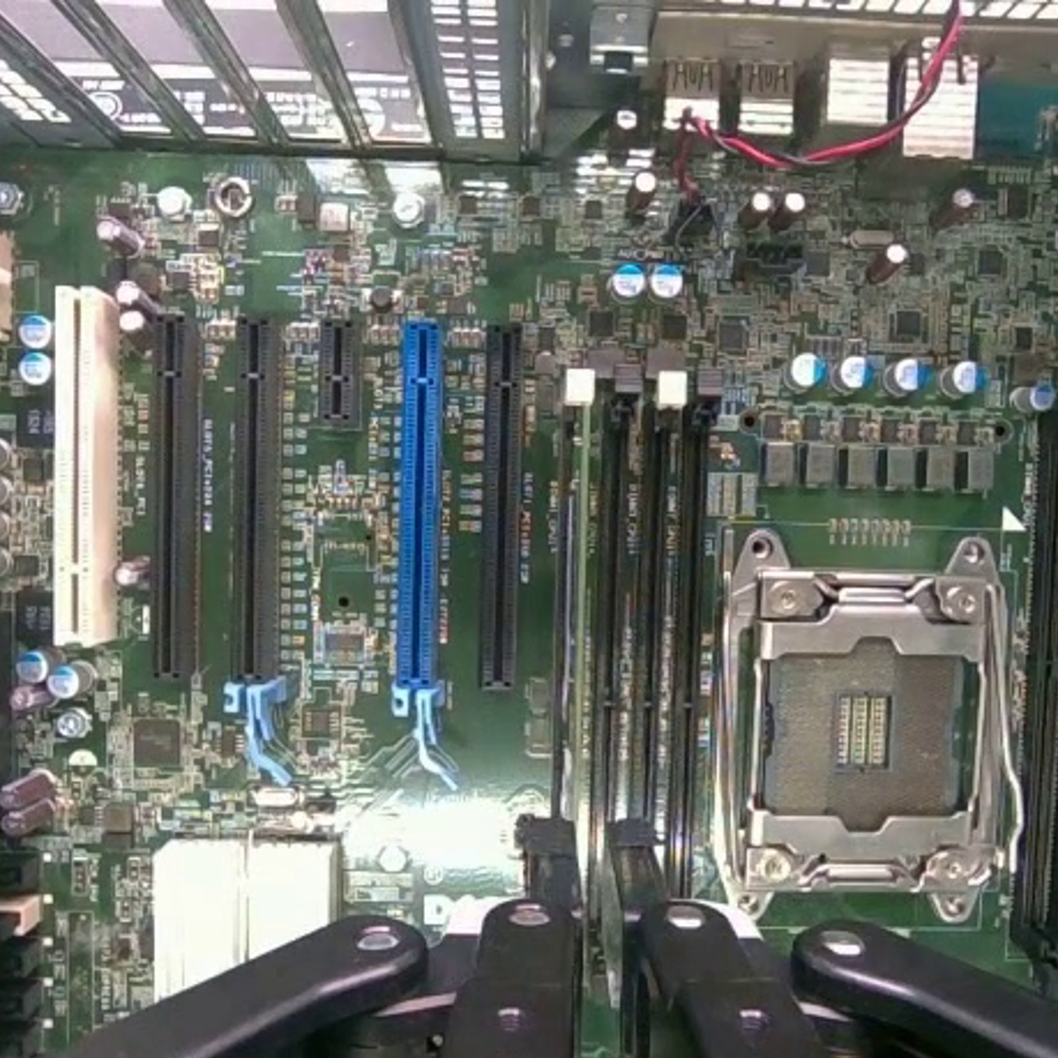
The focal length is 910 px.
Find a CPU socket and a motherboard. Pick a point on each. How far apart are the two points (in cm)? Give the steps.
CPU socket: at (863, 720), depth ≈ 23.5 cm
Motherboard: at (448, 501), depth ≈ 23.2 cm
Offset in the image plane ≈ 12.1 cm
Depth offset = 23.5 − 23.2 = 0.3 cm
Straight-line distance = √(offset in the image plane² + depth offset²) = √(12.1² + 0.3²) = 12.1 cm
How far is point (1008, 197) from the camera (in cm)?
23.2
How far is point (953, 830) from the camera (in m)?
0.235
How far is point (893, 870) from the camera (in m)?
0.236
